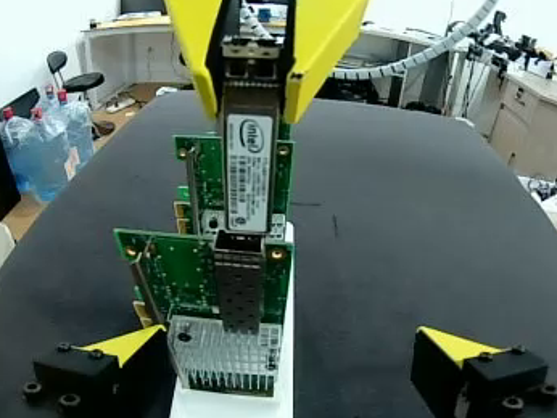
Q1. From this photo, how wide is the white label located at (250, 132) in cm? Reply in plain English.
A1. The width across the white label located at (250, 132) works out to 1.3 cm.

Q2. Along the viewing direction, how far away is the white label located at (250, 132) in cm? Reply in plain English.
A2. Measured from the camera, the white label located at (250, 132) is 9.3 cm away.

